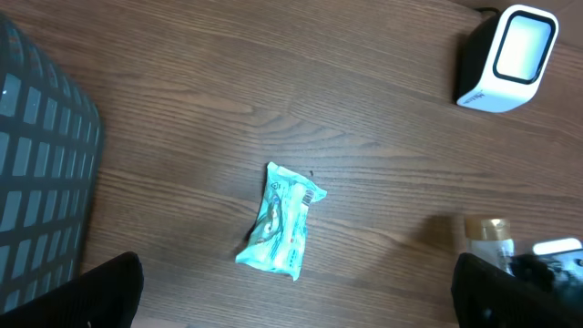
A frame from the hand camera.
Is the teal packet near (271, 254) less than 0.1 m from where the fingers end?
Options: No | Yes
No
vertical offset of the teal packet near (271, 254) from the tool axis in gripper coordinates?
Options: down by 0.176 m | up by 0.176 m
down by 0.176 m
